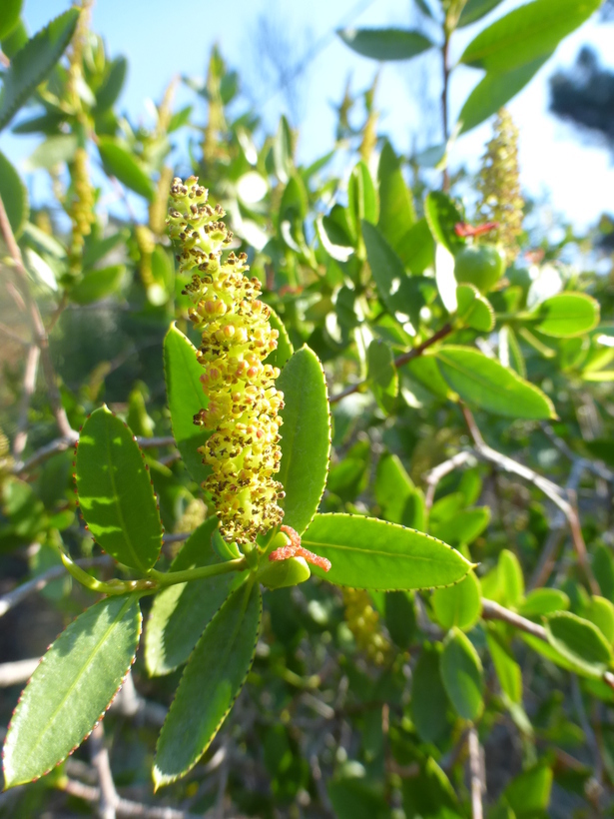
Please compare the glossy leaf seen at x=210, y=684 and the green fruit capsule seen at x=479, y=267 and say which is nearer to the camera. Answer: the glossy leaf
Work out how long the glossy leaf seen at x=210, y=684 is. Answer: 28mm
